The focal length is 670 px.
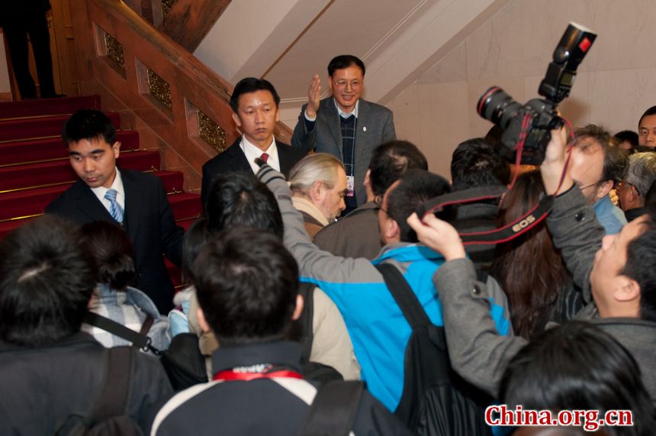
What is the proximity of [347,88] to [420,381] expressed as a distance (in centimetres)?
300

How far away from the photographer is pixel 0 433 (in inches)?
56.1

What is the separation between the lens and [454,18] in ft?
19.7

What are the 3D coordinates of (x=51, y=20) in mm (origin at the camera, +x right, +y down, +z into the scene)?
(-3316, -2360, 8008)

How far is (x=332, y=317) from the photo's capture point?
177cm

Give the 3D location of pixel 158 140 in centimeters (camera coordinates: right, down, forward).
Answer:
(-142, -65, 561)

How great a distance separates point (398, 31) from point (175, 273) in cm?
312

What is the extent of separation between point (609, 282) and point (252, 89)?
8.06 ft

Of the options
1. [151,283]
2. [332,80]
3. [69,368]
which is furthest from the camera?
[332,80]

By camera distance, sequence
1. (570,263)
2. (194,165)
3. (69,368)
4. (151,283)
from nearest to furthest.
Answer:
(69,368) → (570,263) → (151,283) → (194,165)

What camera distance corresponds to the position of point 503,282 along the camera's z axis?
1972mm

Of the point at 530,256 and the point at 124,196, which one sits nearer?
the point at 530,256

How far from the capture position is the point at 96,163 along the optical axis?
3121mm

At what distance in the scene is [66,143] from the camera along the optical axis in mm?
3168

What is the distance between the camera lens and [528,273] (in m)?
1.95

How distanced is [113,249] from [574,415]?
145 cm

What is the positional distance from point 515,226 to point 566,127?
36cm

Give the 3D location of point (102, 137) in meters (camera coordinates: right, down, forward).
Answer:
(-1.06, -0.38, 3.15)

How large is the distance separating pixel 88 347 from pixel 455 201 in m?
0.90

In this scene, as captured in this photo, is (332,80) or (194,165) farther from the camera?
(194,165)

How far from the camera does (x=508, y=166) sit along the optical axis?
2.51m

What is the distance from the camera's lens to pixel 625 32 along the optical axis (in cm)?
526

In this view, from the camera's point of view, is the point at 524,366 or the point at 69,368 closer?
the point at 524,366
